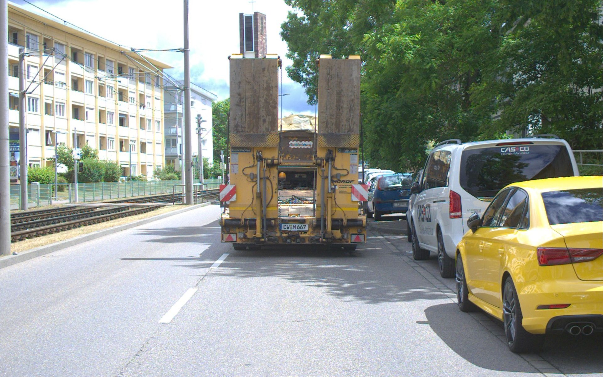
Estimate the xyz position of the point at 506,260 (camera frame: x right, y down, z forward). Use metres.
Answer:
(1.78, 0.65, 9.23)

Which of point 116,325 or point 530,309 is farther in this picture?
point 116,325

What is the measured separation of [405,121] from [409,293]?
12613 millimetres

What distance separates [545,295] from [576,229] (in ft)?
1.86

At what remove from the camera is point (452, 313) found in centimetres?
1156

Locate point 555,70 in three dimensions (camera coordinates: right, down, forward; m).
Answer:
(5.51, -2.45, 23.17)

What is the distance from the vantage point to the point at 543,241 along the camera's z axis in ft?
27.9

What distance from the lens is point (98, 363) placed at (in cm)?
856

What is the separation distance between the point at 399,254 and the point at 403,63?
179 inches

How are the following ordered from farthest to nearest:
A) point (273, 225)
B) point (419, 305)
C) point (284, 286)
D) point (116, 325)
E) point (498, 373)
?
point (273, 225) > point (284, 286) > point (419, 305) > point (116, 325) > point (498, 373)

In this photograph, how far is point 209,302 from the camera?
12.4m

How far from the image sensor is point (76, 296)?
42.2ft

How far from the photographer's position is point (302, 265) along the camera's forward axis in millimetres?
17392

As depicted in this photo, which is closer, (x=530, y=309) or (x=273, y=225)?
(x=530, y=309)

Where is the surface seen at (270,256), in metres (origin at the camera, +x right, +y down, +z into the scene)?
(-0.52, 1.25, 18.97)

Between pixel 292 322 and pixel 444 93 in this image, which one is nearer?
pixel 292 322

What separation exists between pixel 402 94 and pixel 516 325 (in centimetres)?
1782

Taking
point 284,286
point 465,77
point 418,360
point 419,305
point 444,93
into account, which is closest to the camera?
point 418,360

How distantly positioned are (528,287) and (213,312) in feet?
13.2

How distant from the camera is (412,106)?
25103 millimetres

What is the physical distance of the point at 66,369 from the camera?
8.25 meters

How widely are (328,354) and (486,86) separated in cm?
1897

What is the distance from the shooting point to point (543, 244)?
27.8ft
